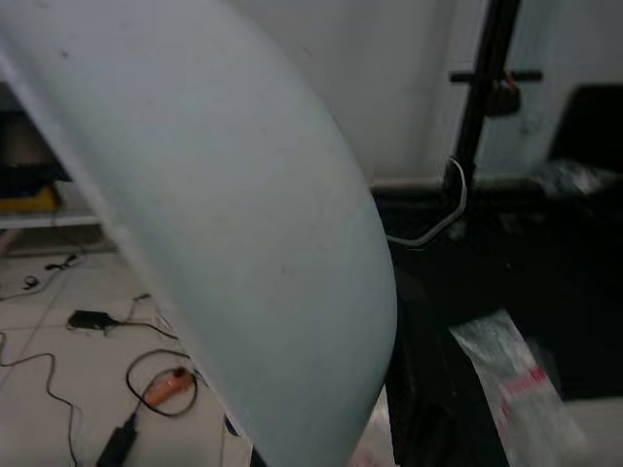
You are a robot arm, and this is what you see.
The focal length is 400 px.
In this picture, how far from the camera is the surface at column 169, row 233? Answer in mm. Approx. 50mm
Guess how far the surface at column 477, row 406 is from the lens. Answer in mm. Approx. 64mm
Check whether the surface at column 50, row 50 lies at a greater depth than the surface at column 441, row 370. No
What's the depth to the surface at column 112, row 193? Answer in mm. Approx. 48mm
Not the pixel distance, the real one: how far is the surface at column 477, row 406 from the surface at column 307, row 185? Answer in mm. Approx. 45mm
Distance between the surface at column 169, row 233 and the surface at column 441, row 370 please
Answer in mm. Approx. 53mm
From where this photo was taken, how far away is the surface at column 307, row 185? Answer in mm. Approx. 62mm
